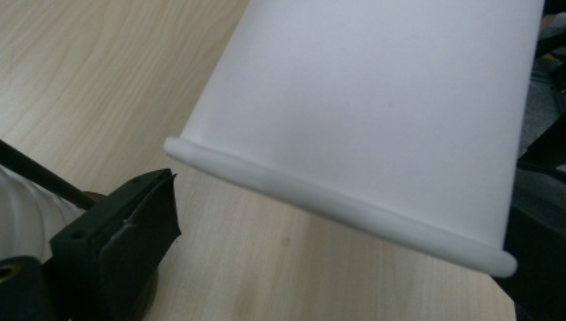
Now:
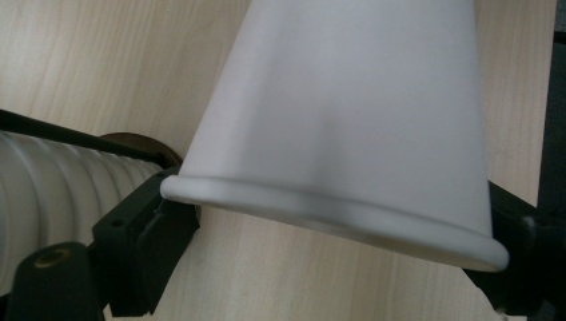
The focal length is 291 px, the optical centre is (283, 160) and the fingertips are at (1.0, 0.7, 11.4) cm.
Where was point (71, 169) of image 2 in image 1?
[23, 207]
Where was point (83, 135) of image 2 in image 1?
[48, 173]
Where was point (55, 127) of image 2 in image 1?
[21, 156]
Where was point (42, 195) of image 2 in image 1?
out of view
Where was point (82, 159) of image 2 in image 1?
[38, 202]
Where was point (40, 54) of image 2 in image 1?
[17, 108]
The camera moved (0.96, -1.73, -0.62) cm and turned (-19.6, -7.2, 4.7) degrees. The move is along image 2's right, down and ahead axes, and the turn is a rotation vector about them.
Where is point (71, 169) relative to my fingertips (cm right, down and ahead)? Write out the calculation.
Match in image 1: (23, 207)
Lens distortion: small
Without the rotation = (23, 207) rotated by (19.6, 7.2, -4.7) degrees = (84, 125)
Shift in y = 125 - 169 = -44 px
Pixels from centre = 125 - 160 = -35 px
Depth = (focal length * move down - pixels from centre * move ahead) / shift = (291 * (-1.73) - (-35) * (-0.62)) / (-44) = (-503.43 - 21.7) / (-44) = -525.13 / (-44) = 11.9 cm
Right of the camera = (x - centre x) * depth / focal length = (71 - 283) * 11.9 / 291 = -8.7 cm
Down from the camera = (y - centre y) * depth / focal length = (169 - 160) * 11.9 / 291 = 0.4 cm
Offset = (right, down, depth) - fingertips = (-8.7, 0.4, 11.9) - (1.0, 0.7, 11.4) = (-9.7, -0.3, 0.5) cm
Would the fingertips close on that exact spot? no
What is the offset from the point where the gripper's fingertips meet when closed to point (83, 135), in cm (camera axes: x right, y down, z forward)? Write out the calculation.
Match in image 1: (48, 173)
Lens distortion: small
Without the rotation = (48, 173) rotated by (19.6, 7.2, -4.7) degrees = (95, 91)
Shift in y = 91 - 135 = -44 px
Pixels from centre = 91 - 160 = -69 px
Depth = (focal length * move down - pixels from centre * move ahead) / shift = (291 * (-1.73) - (-69) * (-0.62)) / (-44) = (-503.43 - 42.78) / (-44) = -546.21 / (-44) = 12.4 cm
Right of the camera = (x - centre x) * depth / focal length = (83 - 283) * 12.4 / 291 = -8.5 cm
Down from the camera = (y - centre y) * depth / focal length = (135 - 160) * 12.4 / 291 = -1.1 cm
Offset = (right, down, depth) - fingertips = (-8.5, -1.1, 12.4) - (1.0, 0.7, 11.4) = (-9.5, -1.8, 1.0) cm
Would the fingertips close on that exact spot? no
